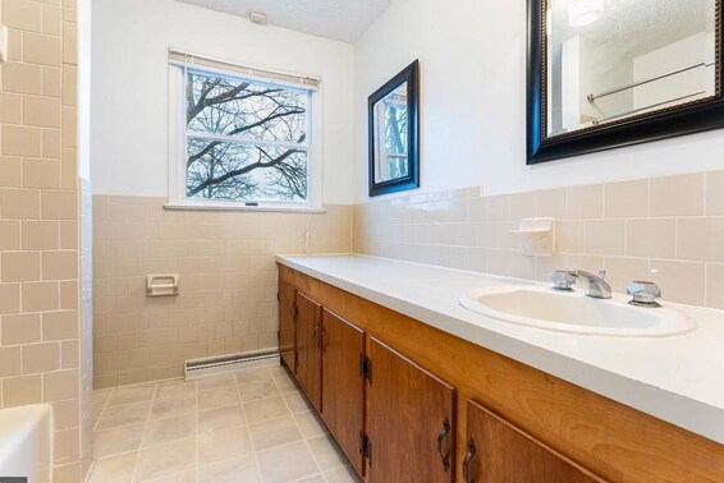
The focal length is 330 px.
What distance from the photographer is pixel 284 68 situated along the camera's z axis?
8.18ft

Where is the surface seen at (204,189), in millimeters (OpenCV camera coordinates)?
(-1156, -378, 2345)

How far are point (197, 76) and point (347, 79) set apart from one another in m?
1.15

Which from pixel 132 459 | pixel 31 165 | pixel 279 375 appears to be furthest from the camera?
pixel 279 375

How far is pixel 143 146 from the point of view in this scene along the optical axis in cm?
211

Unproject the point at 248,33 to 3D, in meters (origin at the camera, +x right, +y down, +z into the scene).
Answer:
(-0.84, -1.54, 2.37)

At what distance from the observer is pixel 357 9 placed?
228cm

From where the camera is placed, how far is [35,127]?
123 centimetres

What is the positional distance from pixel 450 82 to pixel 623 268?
118cm

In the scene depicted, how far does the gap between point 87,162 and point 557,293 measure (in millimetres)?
1984

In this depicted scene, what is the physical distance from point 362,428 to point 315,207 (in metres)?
1.75

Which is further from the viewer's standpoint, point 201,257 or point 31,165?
point 201,257

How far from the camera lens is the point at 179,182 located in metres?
2.22

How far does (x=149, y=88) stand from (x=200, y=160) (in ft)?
1.77

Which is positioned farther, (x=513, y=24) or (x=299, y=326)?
(x=299, y=326)

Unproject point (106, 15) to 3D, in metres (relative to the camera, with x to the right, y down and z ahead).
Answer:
(-1.62, -1.43, 1.99)

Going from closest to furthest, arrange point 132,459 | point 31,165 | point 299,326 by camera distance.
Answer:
1. point 31,165
2. point 132,459
3. point 299,326

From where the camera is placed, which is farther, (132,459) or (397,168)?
(397,168)

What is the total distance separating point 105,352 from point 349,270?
1721mm

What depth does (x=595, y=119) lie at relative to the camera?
3.69 feet

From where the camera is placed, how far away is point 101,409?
1841 mm

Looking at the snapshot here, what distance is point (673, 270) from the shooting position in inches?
37.3

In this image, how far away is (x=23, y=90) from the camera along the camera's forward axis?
1213mm
